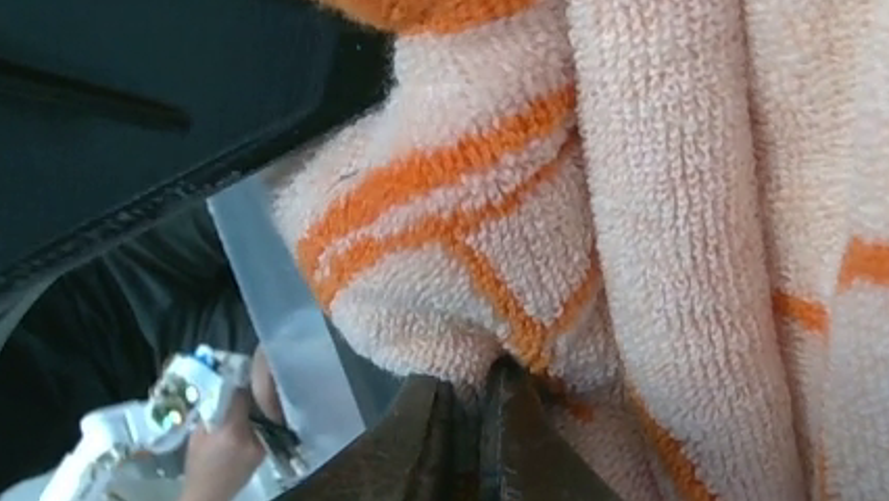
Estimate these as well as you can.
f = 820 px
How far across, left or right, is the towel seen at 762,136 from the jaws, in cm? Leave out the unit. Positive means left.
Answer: -3.9
